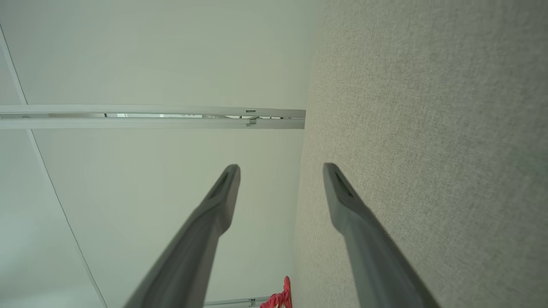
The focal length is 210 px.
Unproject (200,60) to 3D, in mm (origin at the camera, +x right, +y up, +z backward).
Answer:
(-245, 309, -698)

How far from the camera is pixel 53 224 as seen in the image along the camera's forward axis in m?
0.783

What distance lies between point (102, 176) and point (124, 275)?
0.501m

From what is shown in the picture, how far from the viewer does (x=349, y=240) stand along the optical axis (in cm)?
7.7

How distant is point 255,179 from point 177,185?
0.307 meters

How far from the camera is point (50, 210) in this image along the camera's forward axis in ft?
2.494

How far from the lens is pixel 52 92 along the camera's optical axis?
26.90 inches

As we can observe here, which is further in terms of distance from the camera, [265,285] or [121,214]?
[265,285]

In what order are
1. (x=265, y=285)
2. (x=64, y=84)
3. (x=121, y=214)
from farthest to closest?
(x=265, y=285) → (x=121, y=214) → (x=64, y=84)

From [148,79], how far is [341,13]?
26.23 inches

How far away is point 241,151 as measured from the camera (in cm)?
81.9

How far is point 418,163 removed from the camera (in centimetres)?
15.7

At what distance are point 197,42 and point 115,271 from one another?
102.5cm

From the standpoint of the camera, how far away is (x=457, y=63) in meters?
0.126

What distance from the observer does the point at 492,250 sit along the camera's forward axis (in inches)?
4.35

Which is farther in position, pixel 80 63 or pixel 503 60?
pixel 80 63

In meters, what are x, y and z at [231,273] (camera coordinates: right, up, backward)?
(-0.212, -0.607, -1.051)

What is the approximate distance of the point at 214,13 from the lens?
2.135ft

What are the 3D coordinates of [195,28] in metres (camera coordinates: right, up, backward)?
(-0.251, 0.397, -0.661)

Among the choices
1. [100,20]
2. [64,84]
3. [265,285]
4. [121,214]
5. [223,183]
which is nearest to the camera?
[223,183]

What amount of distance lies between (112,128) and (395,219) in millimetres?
853

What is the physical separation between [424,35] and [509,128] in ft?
0.286

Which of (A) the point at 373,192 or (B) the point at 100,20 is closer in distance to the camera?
(A) the point at 373,192
